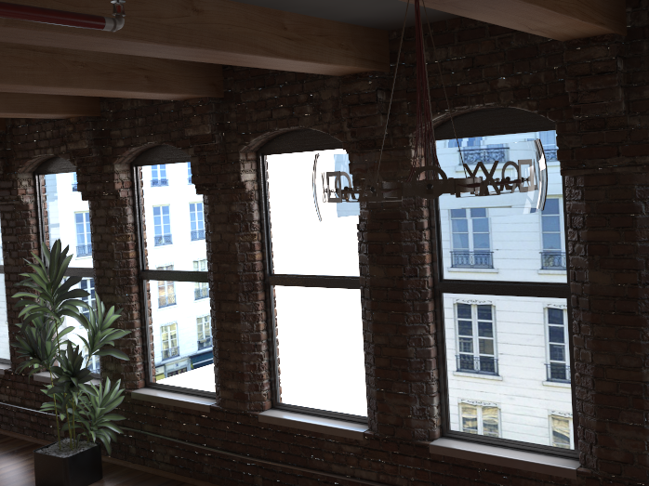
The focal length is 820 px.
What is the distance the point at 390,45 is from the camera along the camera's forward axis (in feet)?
17.5

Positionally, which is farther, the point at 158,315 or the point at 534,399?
the point at 158,315

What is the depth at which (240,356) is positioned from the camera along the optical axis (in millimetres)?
6419

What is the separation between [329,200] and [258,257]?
3.65 meters

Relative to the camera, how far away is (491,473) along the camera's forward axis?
527 centimetres

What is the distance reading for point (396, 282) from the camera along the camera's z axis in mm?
5528

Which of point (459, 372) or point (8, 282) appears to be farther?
point (8, 282)

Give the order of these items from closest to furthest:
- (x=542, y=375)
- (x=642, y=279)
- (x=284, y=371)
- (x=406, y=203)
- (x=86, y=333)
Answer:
(x=406, y=203) < (x=642, y=279) < (x=542, y=375) < (x=284, y=371) < (x=86, y=333)

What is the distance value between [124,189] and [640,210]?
4.30 meters

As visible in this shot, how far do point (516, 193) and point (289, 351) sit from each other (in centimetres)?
395

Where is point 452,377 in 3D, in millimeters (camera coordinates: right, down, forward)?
(839, 887, 5555)

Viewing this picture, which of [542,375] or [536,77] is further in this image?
[542,375]

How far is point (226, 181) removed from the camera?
627 cm

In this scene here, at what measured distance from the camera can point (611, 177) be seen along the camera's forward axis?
15.3 feet

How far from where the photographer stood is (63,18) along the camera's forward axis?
2.56 m

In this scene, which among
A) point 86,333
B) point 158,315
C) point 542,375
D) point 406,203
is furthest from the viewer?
point 86,333

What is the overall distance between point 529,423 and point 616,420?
24.4 inches

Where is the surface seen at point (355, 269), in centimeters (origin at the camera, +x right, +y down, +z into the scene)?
(22, 19, 595)

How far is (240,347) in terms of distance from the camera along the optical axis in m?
6.41

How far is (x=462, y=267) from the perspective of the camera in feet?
17.9

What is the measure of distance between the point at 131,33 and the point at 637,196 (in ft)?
9.28

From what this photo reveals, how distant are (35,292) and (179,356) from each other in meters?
1.99

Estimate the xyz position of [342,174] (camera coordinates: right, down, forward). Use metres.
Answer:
(0.06, -0.22, 2.67)
